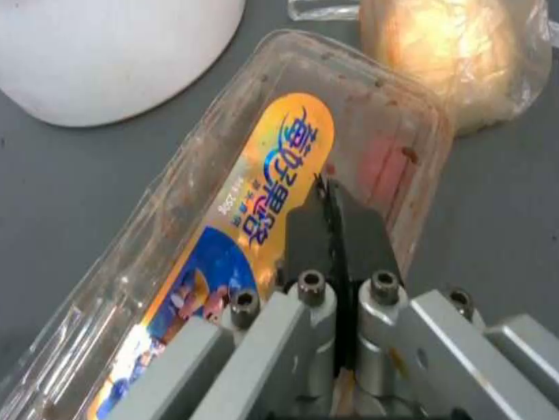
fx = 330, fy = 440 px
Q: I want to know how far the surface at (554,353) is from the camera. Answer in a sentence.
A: It's roughly 0.066m from the lens.
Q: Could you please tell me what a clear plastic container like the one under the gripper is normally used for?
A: It is normally used for holding and protecting items such as food.
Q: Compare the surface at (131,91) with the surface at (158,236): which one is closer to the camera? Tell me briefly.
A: Going with the surface at (158,236).
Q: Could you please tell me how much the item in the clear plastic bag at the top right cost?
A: Sorry, the photo doesn't show its price.
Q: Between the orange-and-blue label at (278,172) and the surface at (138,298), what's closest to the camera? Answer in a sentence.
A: It's the orange-and-blue label at (278,172).
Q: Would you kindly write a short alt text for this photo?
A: A robot gripper reaches over a clear plastic package with a colourful label on a grey surface.
